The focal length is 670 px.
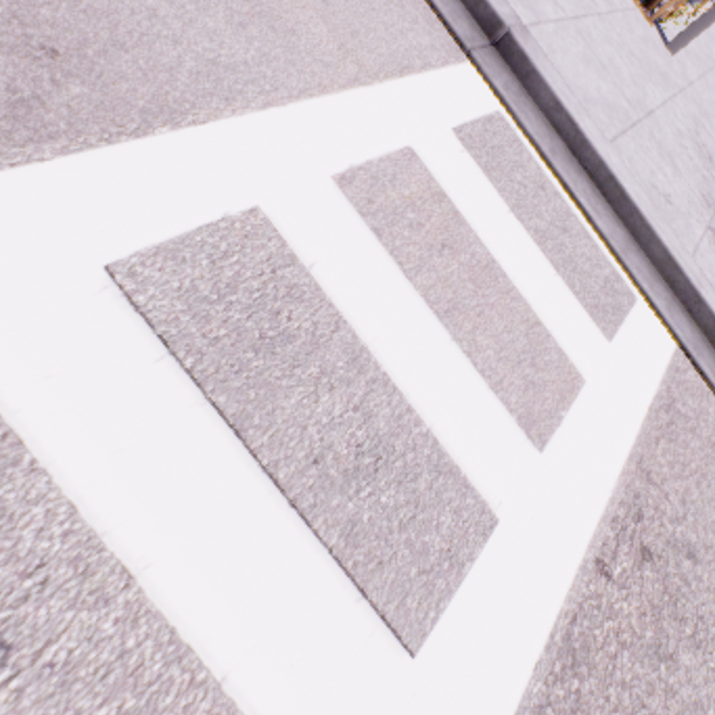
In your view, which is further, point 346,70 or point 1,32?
point 346,70

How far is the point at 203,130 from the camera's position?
3.17 m

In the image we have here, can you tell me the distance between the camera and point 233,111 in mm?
3341

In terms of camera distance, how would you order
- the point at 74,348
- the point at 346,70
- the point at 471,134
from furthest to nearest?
the point at 471,134 → the point at 346,70 → the point at 74,348

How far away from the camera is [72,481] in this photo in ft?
7.31

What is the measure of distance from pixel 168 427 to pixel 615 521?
8.45 feet

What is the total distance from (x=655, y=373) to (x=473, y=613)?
9.03ft

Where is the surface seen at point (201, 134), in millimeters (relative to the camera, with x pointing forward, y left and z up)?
(3154, 695, 1033)

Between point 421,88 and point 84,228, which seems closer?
point 84,228

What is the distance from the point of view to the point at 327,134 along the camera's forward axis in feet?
12.1

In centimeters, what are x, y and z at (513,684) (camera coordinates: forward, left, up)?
(284, -67, -138)

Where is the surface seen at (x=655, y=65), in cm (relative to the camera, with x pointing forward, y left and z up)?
(763, -367, 360)

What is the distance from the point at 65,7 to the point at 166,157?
79 centimetres

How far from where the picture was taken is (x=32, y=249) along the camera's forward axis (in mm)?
2472

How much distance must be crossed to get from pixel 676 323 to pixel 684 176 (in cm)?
213

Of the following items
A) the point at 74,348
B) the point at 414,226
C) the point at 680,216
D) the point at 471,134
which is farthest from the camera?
the point at 680,216

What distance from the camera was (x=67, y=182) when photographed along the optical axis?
8.72 ft

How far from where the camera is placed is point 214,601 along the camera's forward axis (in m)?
2.31

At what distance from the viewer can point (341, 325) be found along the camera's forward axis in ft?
10.3

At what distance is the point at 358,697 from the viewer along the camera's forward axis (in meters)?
2.45

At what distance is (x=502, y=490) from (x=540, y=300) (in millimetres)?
1496

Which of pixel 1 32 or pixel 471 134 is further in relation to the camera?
pixel 471 134

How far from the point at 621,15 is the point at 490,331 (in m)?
6.16
